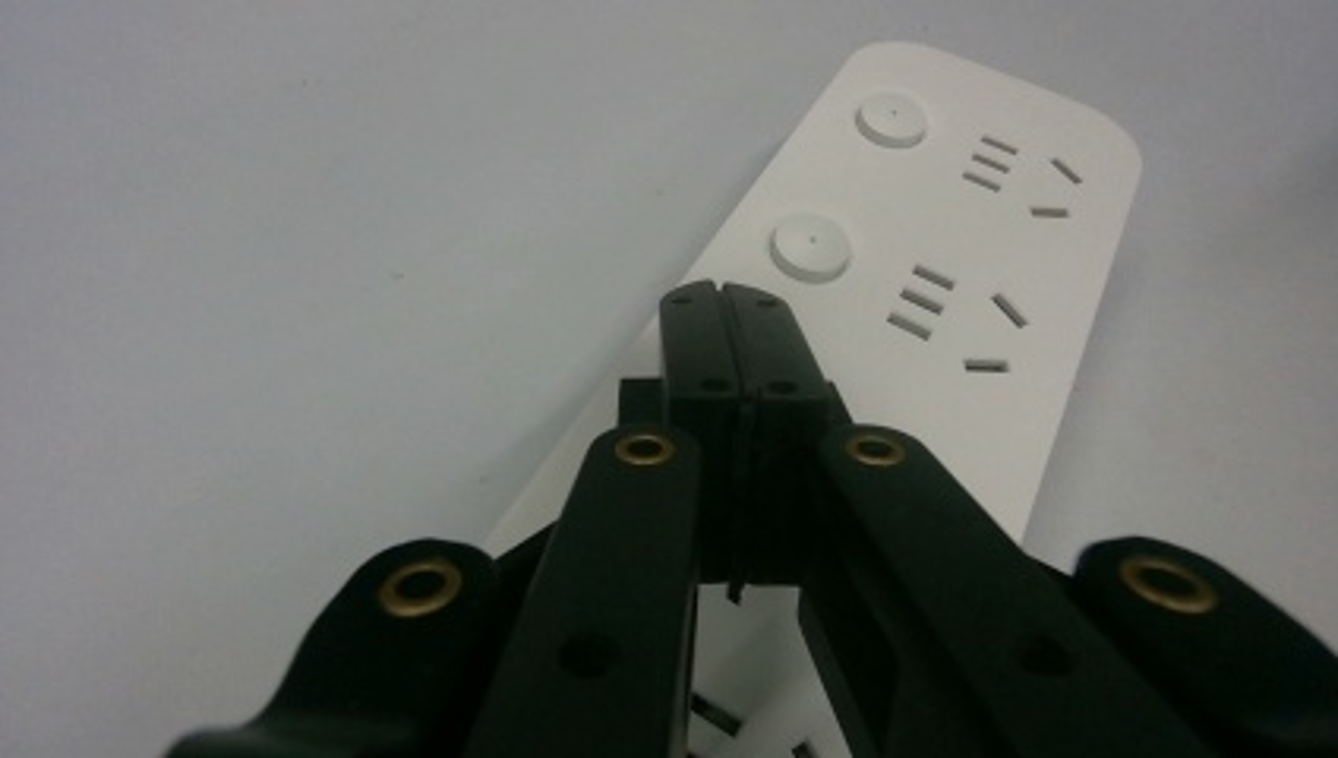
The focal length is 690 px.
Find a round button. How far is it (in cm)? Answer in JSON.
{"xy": [812, 247], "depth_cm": 12.6}
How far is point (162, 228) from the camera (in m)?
0.17
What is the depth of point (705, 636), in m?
0.09
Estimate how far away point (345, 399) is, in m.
0.14
